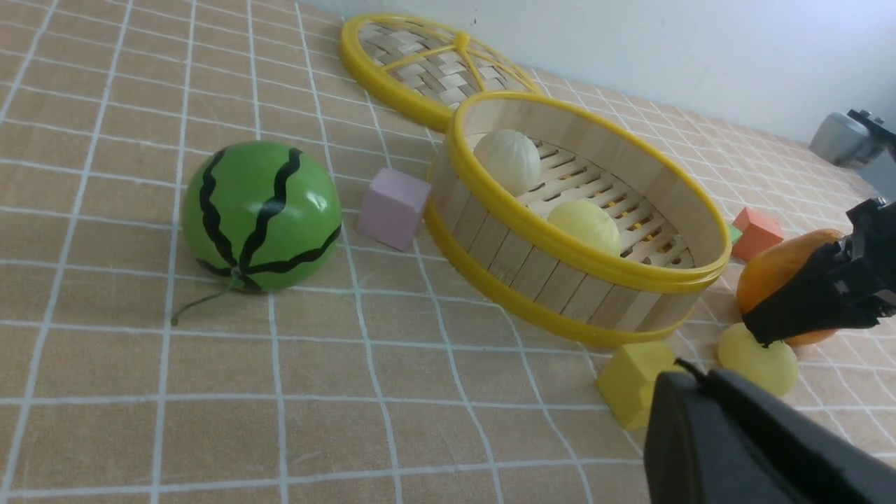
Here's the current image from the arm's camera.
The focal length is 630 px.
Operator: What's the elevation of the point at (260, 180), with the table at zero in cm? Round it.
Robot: 7 centimetres
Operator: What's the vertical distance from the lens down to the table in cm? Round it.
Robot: 24 centimetres
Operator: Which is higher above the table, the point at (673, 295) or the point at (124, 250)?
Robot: The point at (673, 295)
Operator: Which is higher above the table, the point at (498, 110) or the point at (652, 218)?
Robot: The point at (498, 110)
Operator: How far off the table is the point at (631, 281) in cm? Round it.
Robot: 5 centimetres
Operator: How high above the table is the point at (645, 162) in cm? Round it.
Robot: 5 centimetres
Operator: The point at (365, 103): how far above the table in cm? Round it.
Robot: 0 centimetres
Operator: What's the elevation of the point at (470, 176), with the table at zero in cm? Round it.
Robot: 6 centimetres
